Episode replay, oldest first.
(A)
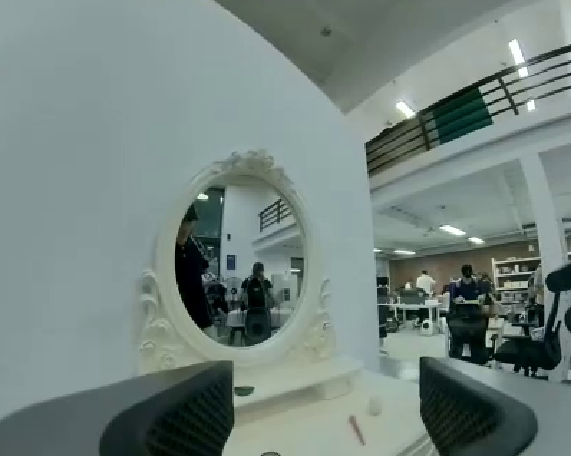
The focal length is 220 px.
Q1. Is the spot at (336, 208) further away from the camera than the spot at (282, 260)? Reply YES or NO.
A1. YES

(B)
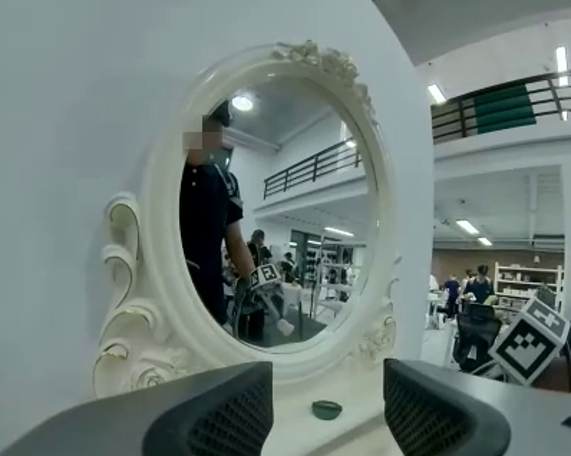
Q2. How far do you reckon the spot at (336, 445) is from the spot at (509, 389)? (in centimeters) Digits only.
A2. 46.6

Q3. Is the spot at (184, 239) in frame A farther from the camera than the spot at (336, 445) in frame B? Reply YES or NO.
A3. YES

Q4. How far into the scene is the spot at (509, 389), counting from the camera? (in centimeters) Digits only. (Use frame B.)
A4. 3.3

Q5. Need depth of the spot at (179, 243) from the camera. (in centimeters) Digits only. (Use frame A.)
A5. 63.0

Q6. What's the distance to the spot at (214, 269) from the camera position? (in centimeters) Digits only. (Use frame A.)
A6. 68.8

